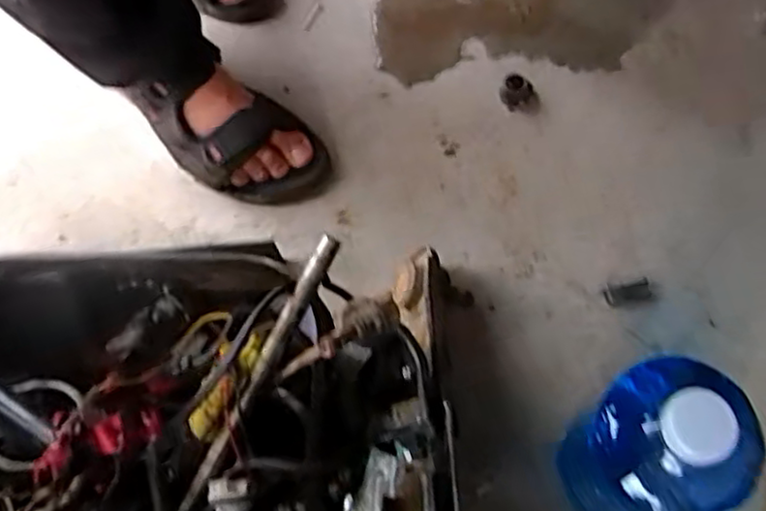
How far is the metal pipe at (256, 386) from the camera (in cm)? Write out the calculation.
Edges: (334, 236), (183, 510)
Actual size ~ 23.1 cm
Size in pixels = sqrt((334 - 183)**2 + (510 - 236)**2) = 313 px
Focal length ~ 690 px
Distance from the camera = focal length * actual size / size in pixels = 690 * 23.1 / 313 = 50.9 cm
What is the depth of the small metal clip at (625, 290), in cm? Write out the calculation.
Edges: (603, 298), (653, 288)
Actual size ~ 5.0 cm
Size in pixels = sqrt((653 - 603)**2 + (298 - 288)**2) = 51 px
Distance from the camera = focal length * actual size / size in pixels = 690 * 5.0 / 51 = 67.6 cm
